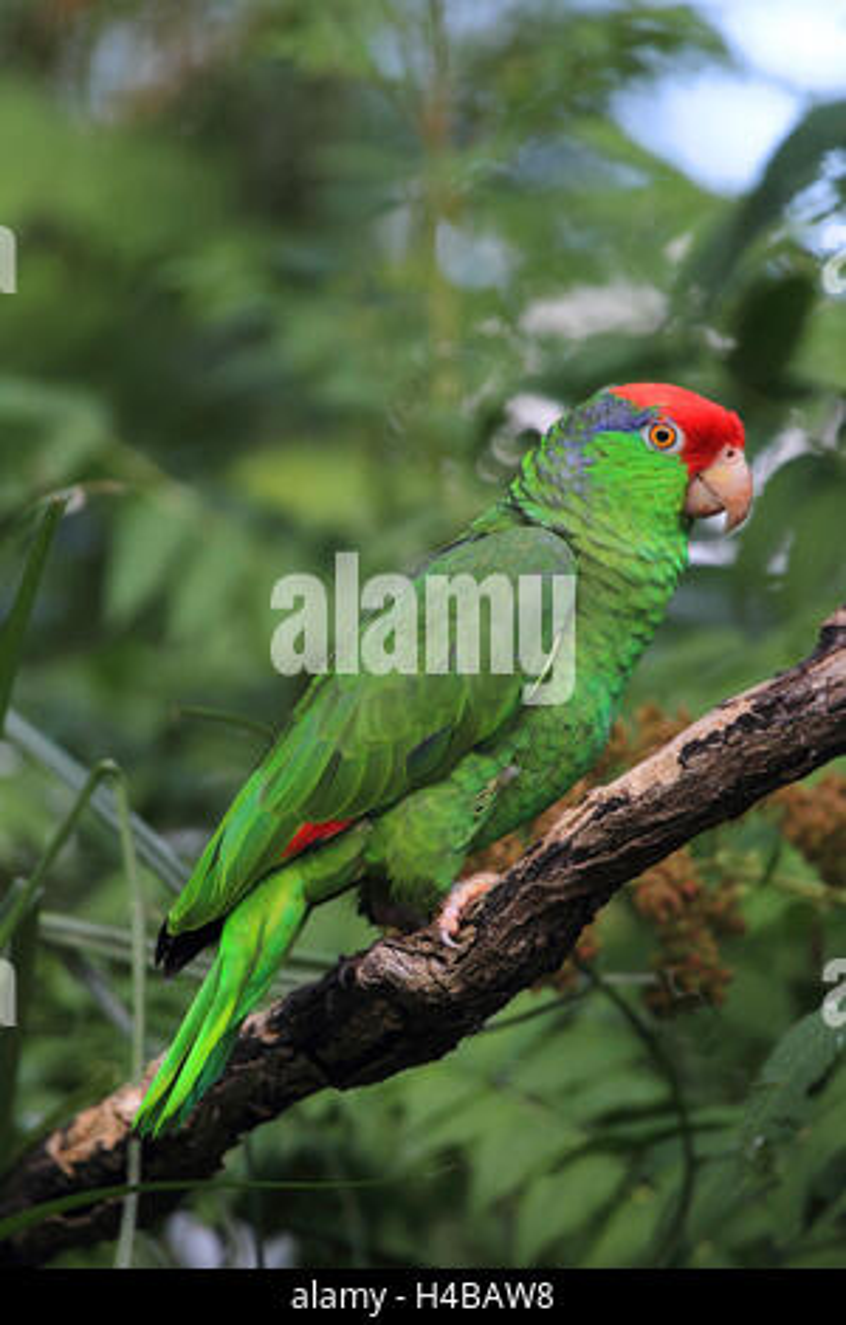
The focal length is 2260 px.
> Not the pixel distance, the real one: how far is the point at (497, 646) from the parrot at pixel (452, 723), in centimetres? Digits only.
3.0
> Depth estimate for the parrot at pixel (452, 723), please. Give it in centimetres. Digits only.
75.8
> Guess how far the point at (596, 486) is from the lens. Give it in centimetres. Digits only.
77.8
